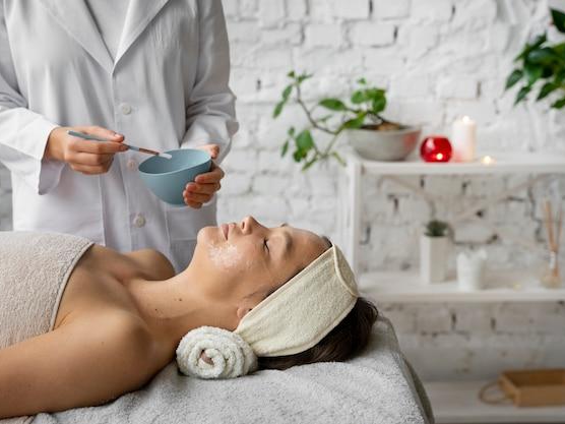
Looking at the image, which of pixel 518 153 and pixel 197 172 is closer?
pixel 197 172

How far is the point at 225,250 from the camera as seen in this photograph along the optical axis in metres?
1.73

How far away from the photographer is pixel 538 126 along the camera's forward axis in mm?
3074

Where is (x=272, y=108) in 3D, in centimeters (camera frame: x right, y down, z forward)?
(-4, -40, 300)

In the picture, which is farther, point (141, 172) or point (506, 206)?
point (506, 206)

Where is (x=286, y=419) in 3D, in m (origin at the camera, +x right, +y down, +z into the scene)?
(0.01, 0.37, 1.40)

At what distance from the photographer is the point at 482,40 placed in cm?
299

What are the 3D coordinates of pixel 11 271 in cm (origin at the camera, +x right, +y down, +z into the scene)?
(-55, 12, 158)

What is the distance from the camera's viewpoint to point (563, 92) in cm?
297

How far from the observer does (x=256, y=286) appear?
67.2 inches

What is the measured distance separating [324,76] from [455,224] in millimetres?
797

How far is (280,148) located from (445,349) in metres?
1.09

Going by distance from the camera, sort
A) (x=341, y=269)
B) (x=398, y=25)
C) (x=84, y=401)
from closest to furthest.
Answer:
1. (x=84, y=401)
2. (x=341, y=269)
3. (x=398, y=25)

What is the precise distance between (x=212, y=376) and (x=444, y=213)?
1.78m

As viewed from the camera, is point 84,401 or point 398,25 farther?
point 398,25

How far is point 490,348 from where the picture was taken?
3260 millimetres

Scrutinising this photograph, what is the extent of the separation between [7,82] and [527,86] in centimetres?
177

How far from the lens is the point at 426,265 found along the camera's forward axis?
294 cm

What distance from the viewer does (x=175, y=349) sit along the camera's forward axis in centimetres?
166

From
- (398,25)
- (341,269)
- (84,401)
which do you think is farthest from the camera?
(398,25)

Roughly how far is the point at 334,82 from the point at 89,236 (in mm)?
1356

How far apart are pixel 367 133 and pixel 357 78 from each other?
13.4 inches

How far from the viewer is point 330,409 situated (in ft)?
4.70
